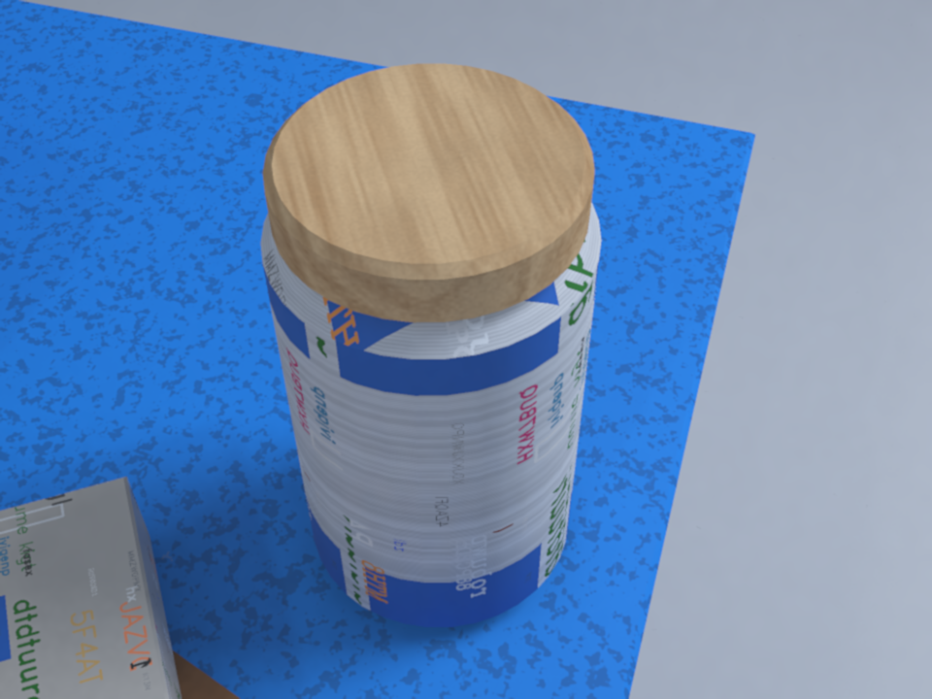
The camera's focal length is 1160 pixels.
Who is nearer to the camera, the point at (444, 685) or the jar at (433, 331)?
The jar at (433, 331).
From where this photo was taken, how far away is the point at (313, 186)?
216 mm.
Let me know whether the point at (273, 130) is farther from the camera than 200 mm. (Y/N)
Y.
